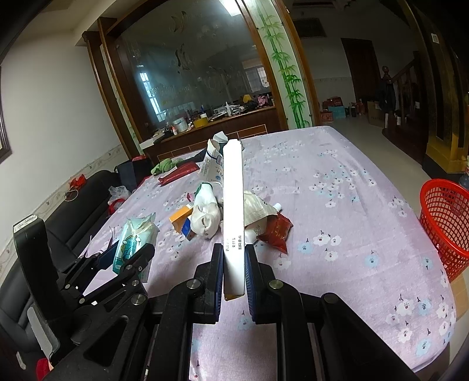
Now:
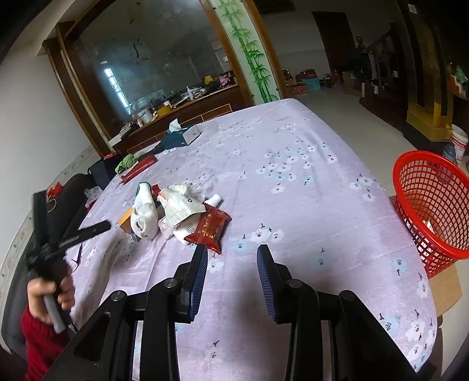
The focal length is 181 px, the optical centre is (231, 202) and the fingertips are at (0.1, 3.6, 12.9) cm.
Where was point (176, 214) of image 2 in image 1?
[253, 213]
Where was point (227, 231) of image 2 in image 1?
[290, 235]
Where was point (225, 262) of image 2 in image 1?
[292, 261]
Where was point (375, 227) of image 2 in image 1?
[409, 235]
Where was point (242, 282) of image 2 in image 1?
[310, 278]
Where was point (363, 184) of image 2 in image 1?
[397, 204]
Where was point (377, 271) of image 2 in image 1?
[413, 267]
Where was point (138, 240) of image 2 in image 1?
[190, 239]
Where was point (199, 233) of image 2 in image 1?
[271, 233]
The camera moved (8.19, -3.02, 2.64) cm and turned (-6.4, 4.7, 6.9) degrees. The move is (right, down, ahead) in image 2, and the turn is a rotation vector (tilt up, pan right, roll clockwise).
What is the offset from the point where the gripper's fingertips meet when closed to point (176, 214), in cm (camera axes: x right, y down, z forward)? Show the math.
Match in image 1: (253, 213)
Lens distortion: small
Corrected for the turn = (253, 213) rotated by (6.4, -4.7, -6.9) degrees = (238, 191)
Shift in x = 238 - 176 = 62 px
Pixels from centre = 238 - 231 = 7 px
Depth = (focal length * move right - pixels from centre * move ahead) / shift = (181 * 8.19 - 7 * 2.64) / 62 = (1482.39 - 18.48) / 62 = 1463.91 / 62 = 23.6 cm
Right of the camera ~ -7.3 cm
Down from the camera ~ 1.5 cm
From the fingertips = (right, down, depth) - fingertips = (-7.3, 1.5, 23.6) - (0.1, 3.6, 12.9) = (-7.4, -2.1, 10.7) cm
Between the fingers? no
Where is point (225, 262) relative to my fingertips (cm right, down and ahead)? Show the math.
Match in image 1: (292, 261)
Lens distortion: too large to triangulate
Depth by eye ~ 22.1 cm
Right of the camera ~ -0.7 cm
Down from the camera ~ 7.7 cm
From the fingertips = (right, down, depth) - fingertips = (-0.7, 7.7, 22.1) - (0.1, 3.6, 12.9) = (-0.8, 4.1, 9.2) cm
Between the fingers? no
